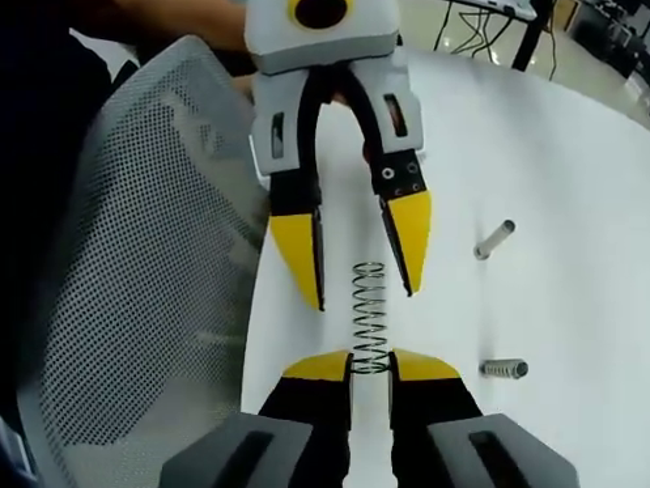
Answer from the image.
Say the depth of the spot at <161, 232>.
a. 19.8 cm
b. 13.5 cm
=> a. 19.8 cm
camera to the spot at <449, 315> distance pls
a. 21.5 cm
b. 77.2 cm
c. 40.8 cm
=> a. 21.5 cm
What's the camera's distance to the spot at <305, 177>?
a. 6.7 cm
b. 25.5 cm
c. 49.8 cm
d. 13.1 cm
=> d. 13.1 cm
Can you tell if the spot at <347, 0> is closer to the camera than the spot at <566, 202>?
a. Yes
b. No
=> a. Yes
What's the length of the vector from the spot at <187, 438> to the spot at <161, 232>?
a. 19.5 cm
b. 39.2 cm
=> a. 19.5 cm
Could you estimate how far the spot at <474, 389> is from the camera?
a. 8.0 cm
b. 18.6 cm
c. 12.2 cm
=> b. 18.6 cm
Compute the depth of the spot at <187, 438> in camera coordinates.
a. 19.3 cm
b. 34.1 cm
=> a. 19.3 cm
